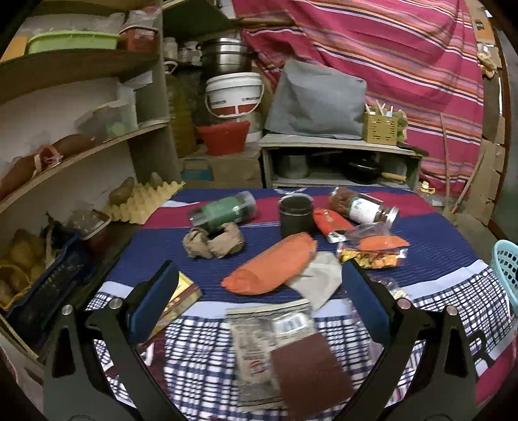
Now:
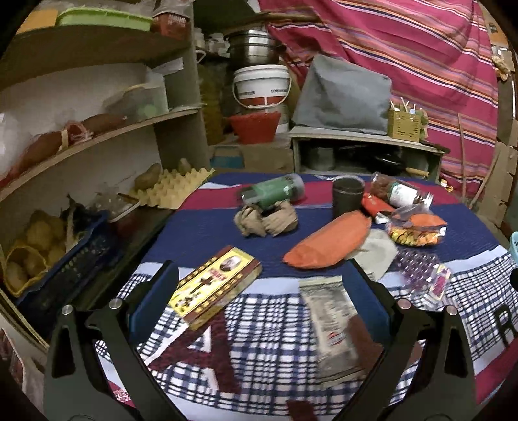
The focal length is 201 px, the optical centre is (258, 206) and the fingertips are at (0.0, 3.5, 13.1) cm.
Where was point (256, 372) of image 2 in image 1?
[185, 387]
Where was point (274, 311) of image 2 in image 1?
[207, 334]
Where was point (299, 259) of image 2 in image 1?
[236, 285]
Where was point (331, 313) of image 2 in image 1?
[257, 342]
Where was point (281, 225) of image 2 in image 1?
[225, 248]
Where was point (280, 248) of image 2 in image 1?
[223, 271]
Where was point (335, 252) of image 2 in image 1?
[274, 277]
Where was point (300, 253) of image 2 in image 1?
[238, 278]
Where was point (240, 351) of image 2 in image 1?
[172, 368]
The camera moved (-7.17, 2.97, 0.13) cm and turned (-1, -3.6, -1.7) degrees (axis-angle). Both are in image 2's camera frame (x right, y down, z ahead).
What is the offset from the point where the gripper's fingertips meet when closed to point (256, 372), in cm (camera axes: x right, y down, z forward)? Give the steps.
In image 1: (185, 387)
Lens distortion: too large to triangulate
Estimated depth ≈ 14.1 cm
Right of the camera ≈ -0.2 cm
Down from the camera ≈ 15.7 cm
From the fingertips = (right, down, depth) - fingertips = (-0.2, 15.7, 14.1) - (0.0, 3.5, 13.1) = (-0.2, 12.2, 1.0) cm
Between the fingers? no
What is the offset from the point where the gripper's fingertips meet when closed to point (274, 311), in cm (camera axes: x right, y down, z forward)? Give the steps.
In image 1: (207, 334)
Lens distortion: too large to triangulate
Estimated depth ≈ 20.5 cm
Right of the camera ≈ 1.8 cm
Down from the camera ≈ 11.9 cm
From the fingertips = (right, down, depth) - fingertips = (1.8, 11.9, 20.5) - (0.0, 3.5, 13.1) = (1.8, 8.4, 7.4) cm
Between the fingers? no
